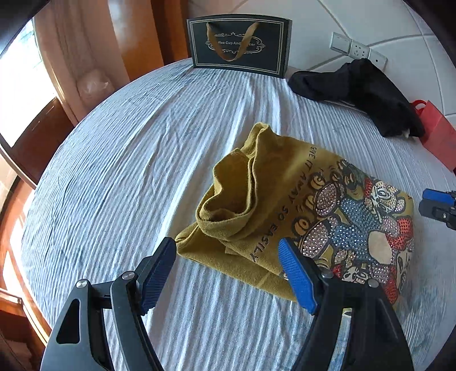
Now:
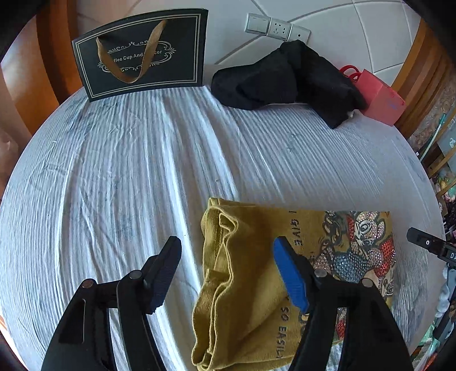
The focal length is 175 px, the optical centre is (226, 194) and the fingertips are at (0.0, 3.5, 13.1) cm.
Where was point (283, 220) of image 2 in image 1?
[304, 145]
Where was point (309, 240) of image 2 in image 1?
[320, 159]
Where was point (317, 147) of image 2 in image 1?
[361, 139]
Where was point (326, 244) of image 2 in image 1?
[337, 178]
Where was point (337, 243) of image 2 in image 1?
[350, 189]
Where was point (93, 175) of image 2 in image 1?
[183, 104]
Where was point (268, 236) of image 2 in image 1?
[288, 150]
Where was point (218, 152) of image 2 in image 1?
[277, 114]
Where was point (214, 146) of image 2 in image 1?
[275, 110]
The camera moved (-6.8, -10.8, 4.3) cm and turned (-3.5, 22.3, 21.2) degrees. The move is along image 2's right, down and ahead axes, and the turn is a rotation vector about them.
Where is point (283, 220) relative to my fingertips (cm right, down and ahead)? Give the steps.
Same point in image 1: (304, 145)
Lens distortion: large, but it mostly cancels out here
Corrected for the turn = (304, 145) rotated by (3.5, -22.3, -21.2) degrees = (210, 125)
Parallax in y = 125 − 220 = -95 px
Pixels from centre = 125 − 194 = -69 px
Depth = (focal length × move down − pixels from centre × move ahead) ÷ parallax = (175 × (-10.8) − (-69) × 4.3) ÷ (-95) = (-1890 − (-296.7)) ÷ (-95) = -1593.3 ÷ (-95) = 16.8 cm
Right of the camera ≈ 5.7 cm
Down from the camera ≈ 2.6 cm
Offset = (right, down, depth) − fingertips = (5.7, 2.6, 16.8) − (0.0, 3.5, 13.1) = (5.7, -0.9, 3.7) cm
Is that point where the fingertips would close? no
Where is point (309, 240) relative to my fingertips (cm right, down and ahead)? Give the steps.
Same point in image 1: (320, 159)
Lens distortion: too large to triangulate
Depth by eye ≈ 15.6 cm
Right of the camera ≈ 8.2 cm
Down from the camera ≈ 4.6 cm
Offset = (right, down, depth) − fingertips = (8.2, 4.6, 15.6) − (0.0, 3.5, 13.1) = (8.2, 1.1, 2.5) cm
Is that point where the fingertips would close? no
